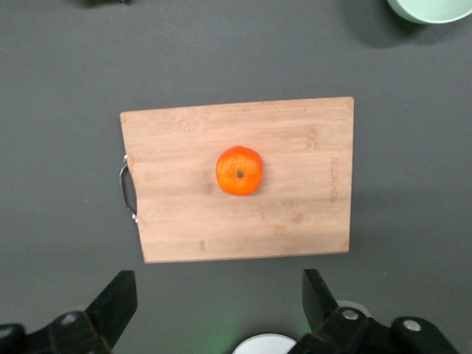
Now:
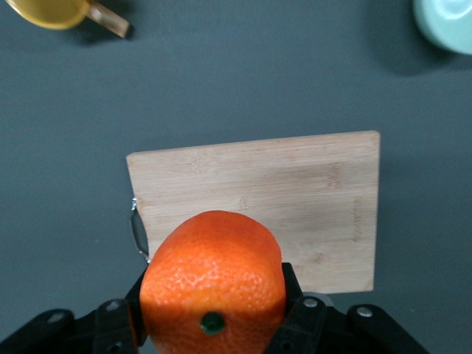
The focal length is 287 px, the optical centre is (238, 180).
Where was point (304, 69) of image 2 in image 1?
[287, 38]
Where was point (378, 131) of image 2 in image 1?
[352, 97]
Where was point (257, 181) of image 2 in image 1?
[242, 141]
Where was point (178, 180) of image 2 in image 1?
[168, 137]
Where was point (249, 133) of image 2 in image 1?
[236, 95]
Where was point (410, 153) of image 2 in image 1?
[381, 119]
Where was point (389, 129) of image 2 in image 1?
[363, 96]
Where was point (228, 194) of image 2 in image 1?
[214, 152]
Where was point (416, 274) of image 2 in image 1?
[388, 237]
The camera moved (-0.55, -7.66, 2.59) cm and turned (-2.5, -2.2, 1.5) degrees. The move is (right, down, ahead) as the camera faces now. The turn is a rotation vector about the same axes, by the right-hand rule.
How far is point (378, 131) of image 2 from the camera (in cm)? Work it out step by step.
Same point in image 1: (352, 97)
Lens distortion: small
With the camera's turn undone = (352, 97) rotated by (2.5, 2.2, -1.5) degrees = (364, 79)
Disparity in y = 79 - 131 = -52 px
Pixels from centre = 79 - 180 = -101 px
Depth = (focal length · move down - pixels from centre · move ahead) / disparity = (287 · (-7.66) - (-101) · 2.59) / (-52) = (-2198.42 - (-261.59)) / (-52) = -1936.83 / (-52) = 37.2 cm
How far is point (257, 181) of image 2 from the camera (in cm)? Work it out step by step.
Same point in image 1: (242, 141)
Lens distortion: small
With the camera's turn undone = (242, 141) rotated by (2.5, 2.2, -1.5) degrees = (252, 128)
Disparity in y = 128 - 181 = -53 px
Pixels from centre = 128 - 180 = -52 px
Depth = (focal length · move down - pixels from centre · move ahead) / disparity = (287 · (-7.66) - (-52) · 2.59) / (-53) = (-2198.42 - (-134.68)) / (-53) = -2063.74 / (-53) = 38.9 cm
